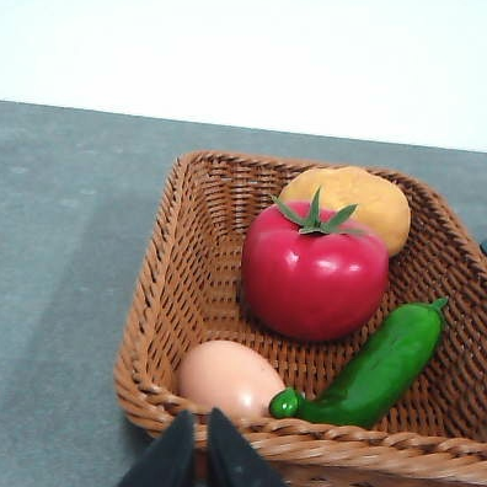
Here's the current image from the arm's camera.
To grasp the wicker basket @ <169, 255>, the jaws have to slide left.
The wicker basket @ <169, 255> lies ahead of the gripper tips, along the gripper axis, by 7 inches.
